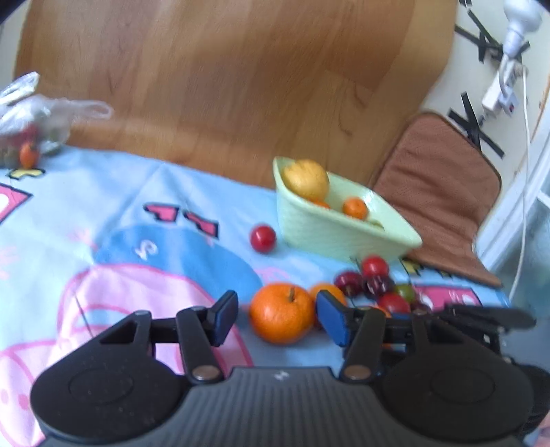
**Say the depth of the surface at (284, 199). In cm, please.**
23.7 centimetres

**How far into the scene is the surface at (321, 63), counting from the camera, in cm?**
29.9 centimetres

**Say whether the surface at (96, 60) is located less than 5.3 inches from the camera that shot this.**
No

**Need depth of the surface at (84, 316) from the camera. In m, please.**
0.111 metres

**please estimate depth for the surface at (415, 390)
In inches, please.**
1.9 inches

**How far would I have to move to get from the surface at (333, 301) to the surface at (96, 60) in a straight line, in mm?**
458 millimetres

